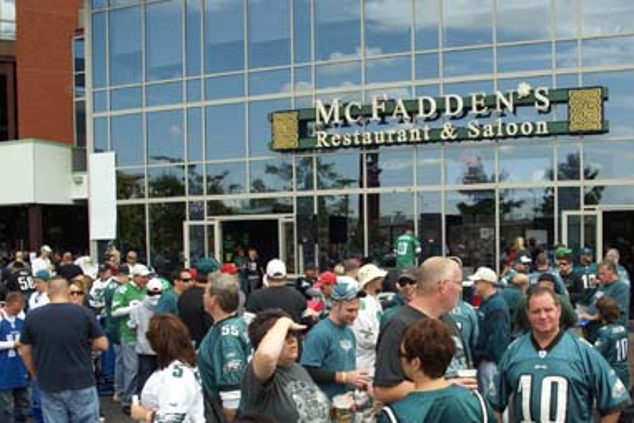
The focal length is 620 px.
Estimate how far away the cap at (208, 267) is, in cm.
545.0
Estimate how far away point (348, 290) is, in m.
4.080
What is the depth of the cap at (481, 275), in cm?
560.0
